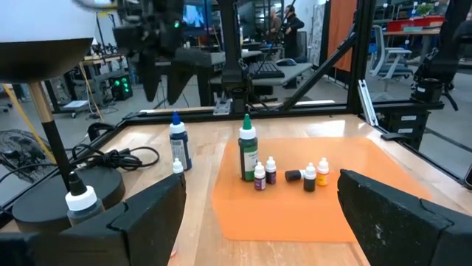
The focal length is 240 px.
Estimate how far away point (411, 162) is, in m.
0.451
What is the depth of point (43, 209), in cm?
34.1
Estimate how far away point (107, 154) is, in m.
0.466
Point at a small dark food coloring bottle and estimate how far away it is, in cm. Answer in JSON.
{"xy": [84, 203], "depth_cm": 24.4}
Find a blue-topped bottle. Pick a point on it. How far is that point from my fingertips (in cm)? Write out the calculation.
Where the fingertips would meet: pixel (260, 177), depth ≈ 11.0 cm
Blue-topped bottle: pixel (179, 137), depth ≈ 45.1 cm
Forward = object depth − fingertip depth = 45.1 − 11.0 = 34.1 cm
Right of the fingertips ≈ -12.0 cm
Down from the fingertips ≈ -1.6 cm
Total distance = √(forward² + right² + down²) = √(34.1² + (-12.0)² + (-1.6)²) = 36.2 cm
